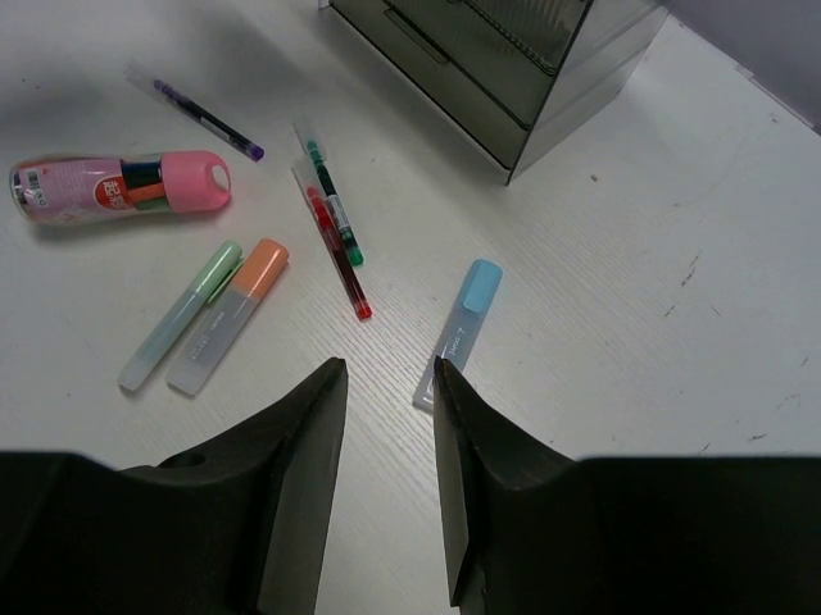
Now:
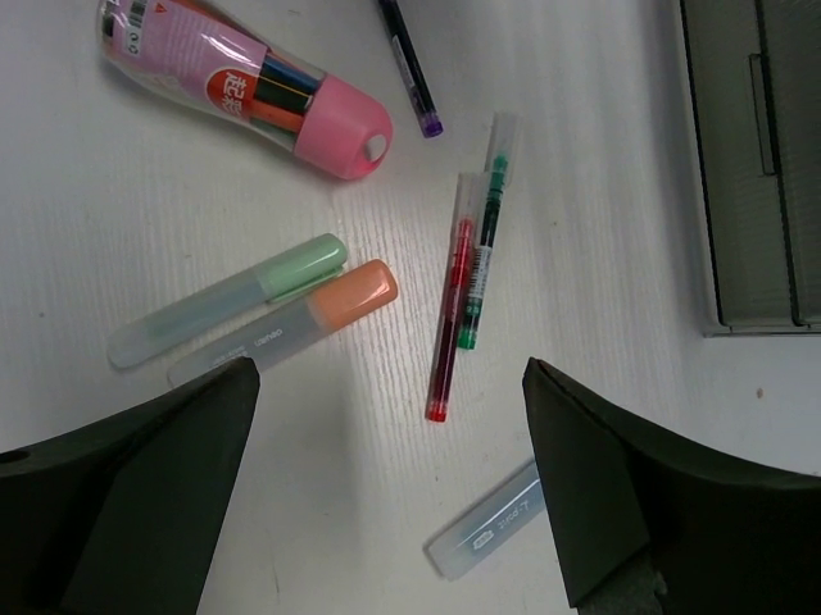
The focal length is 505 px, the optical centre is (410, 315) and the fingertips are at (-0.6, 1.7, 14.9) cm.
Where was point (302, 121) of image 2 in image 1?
[162, 185]
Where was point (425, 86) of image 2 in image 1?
[236, 132]
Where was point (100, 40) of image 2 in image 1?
[23, 213]
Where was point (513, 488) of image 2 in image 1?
[452, 327]
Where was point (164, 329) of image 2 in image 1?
[146, 349]
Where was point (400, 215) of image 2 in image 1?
[267, 213]
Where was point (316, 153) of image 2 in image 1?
[185, 200]
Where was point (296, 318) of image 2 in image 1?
[229, 299]
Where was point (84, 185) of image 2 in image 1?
[57, 306]
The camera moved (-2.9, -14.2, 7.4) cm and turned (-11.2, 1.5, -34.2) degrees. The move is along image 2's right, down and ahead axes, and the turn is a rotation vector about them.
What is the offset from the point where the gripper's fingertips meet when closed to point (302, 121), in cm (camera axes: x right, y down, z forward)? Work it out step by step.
Same point in image 1: (162, 185)
Lens distortion: small
Corrected for the turn = (162, 185) rotated by (11.2, -1.5, 34.2) degrees = (280, -63)
Disparity in y = -63 - 121 = -184 px
Pixels from centre = -63 - 315 = -378 px
Depth = (focal length · move down - pixels from centre · move ahead) / disparity = (505 · (-14.2) - (-378) · 7.4) / (-184) = (-7171 - (-2797.2)) / (-184) = -4373.8 / (-184) = 23.8 cm
Right of the camera = (x - centre x) · depth / focal length = (302 - 410) · 23.8 / 505 = -5.1 cm
Down from the camera = (y - centre y) · depth / focal length = (121 - 315) · 23.8 / 505 = -9.1 cm
From the fingertips = (right, down, depth) - fingertips = (-5.1, -9.1, 23.8) - (-0.6, 1.7, 14.9) = (-4.5, -10.8, 8.9) cm
Between the fingers? no
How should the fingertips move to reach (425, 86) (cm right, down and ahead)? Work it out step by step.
Same point in image 1: (236, 132)
Lens distortion: small
Corrected for the turn = (236, 132) rotated by (11.2, -1.5, 34.2) degrees = (382, -68)
Disparity in y = -68 - 86 = -154 px
Pixels from centre = -68 - 315 = -383 px
Depth = (focal length · move down - pixels from centre · move ahead) / disparity = (505 · (-14.2) - (-383) · 7.4) / (-154) = (-7171 - (-2834.2)) / (-154) = -4336.8 / (-154) = 28.2 cm
Right of the camera = (x - centre x) · depth / focal length = (425 - 410) · 28.2 / 505 = 0.8 cm
Down from the camera = (y - centre y) · depth / focal length = (86 - 315) · 28.2 / 505 = -12.8 cm
From the fingertips = (right, down, depth) - fingertips = (0.8, -12.8, 28.2) - (-0.6, 1.7, 14.9) = (1.4, -14.5, 13.3) cm
Between the fingers? no
